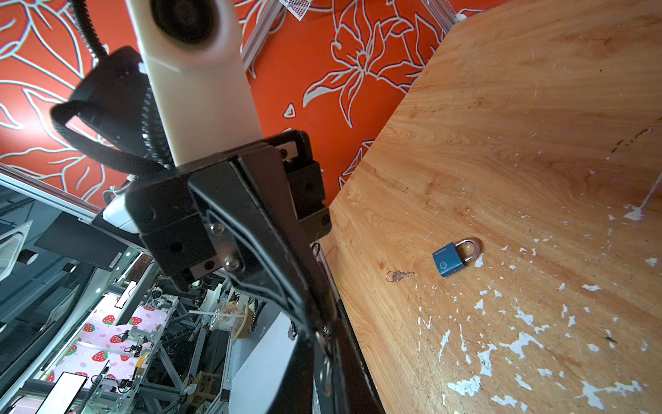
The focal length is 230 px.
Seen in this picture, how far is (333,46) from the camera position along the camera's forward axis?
0.669 meters

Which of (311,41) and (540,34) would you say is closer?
(540,34)

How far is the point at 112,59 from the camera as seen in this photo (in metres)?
0.142

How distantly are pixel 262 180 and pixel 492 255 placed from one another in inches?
12.87

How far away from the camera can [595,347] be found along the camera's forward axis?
0.661ft

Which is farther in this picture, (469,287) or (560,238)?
(469,287)

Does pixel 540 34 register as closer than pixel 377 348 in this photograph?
No

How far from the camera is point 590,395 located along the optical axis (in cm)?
19.2

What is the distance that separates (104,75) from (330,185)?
2.264 ft

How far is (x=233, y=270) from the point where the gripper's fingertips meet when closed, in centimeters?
5.6

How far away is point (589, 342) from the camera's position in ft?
0.675

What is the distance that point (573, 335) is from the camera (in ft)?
0.706

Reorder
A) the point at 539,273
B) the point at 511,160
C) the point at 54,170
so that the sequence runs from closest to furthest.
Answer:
1. the point at 539,273
2. the point at 511,160
3. the point at 54,170

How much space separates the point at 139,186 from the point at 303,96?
658 millimetres

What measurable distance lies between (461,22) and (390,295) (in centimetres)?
71.2

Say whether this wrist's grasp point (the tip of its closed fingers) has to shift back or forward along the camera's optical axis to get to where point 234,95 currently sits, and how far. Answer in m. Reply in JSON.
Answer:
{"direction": "forward", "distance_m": 0.023}

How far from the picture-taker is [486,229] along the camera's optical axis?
12.76 inches

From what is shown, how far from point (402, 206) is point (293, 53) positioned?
0.499 metres

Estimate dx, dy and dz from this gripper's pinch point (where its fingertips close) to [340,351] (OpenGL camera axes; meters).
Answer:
(0.006, 0.005, 0.020)

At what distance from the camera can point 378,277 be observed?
0.444 metres

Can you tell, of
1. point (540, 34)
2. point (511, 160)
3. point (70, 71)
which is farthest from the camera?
point (70, 71)

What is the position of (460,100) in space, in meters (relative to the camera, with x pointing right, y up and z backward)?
(0.292, 0.197, -0.493)

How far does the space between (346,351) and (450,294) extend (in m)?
0.308

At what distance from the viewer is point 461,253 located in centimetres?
33.6

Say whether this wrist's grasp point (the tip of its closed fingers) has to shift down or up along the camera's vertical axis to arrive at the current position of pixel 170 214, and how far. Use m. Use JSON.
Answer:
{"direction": "up", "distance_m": 0.044}

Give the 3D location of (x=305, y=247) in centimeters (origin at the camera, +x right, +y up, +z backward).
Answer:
(-0.6, -1.5, -7.9)

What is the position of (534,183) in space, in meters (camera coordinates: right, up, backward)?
(0.276, 0.021, -0.302)
